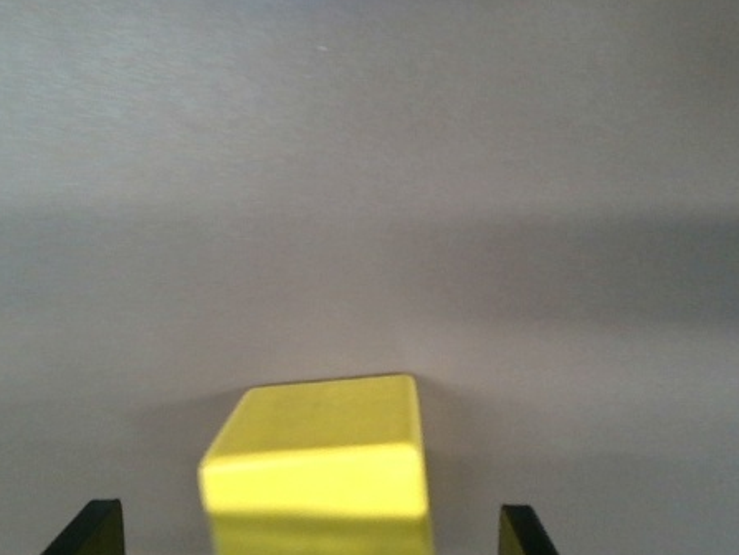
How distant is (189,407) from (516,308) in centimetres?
10.2

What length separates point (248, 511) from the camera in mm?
143

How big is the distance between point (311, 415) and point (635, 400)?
0.095m

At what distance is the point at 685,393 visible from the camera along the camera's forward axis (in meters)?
0.185

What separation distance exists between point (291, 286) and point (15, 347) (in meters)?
0.087

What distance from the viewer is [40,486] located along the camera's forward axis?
19.9 cm

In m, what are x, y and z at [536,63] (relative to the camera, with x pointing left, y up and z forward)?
(-0.044, 0.057, 0.170)

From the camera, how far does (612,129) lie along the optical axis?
0.172 m

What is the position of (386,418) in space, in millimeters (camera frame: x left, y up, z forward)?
(-4, -35, 157)

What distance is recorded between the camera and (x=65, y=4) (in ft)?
0.564

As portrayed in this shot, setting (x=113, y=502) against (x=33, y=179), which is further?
(x=33, y=179)

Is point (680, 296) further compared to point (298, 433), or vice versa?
point (680, 296)

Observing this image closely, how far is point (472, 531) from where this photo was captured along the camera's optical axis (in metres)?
0.196

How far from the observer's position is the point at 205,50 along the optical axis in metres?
0.173

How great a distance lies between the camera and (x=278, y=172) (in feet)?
0.584

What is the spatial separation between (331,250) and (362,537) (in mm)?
77

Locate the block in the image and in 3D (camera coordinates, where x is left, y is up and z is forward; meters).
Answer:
(323, 534), at (0.010, -0.058, 0.143)

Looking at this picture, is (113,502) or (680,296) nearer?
(113,502)
